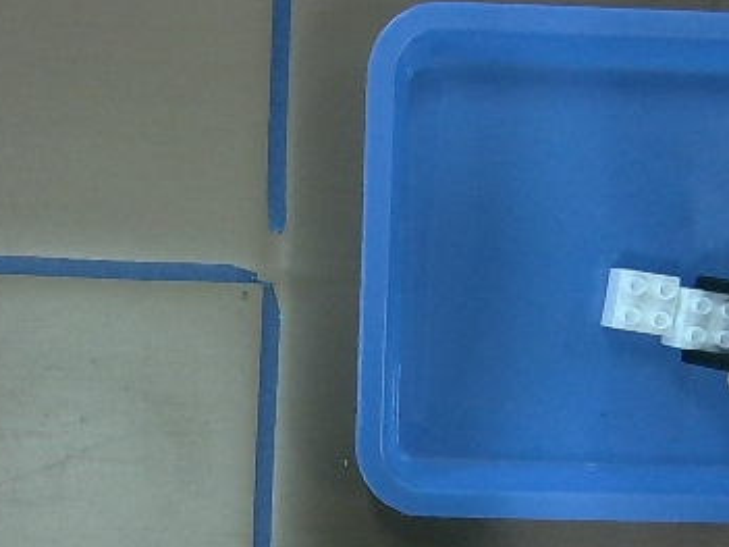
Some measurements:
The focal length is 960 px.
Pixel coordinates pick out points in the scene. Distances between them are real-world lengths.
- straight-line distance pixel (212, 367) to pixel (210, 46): 17.5 cm
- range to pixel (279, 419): 53.1 cm
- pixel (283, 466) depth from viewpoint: 53.1 cm
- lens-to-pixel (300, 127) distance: 53.0 cm
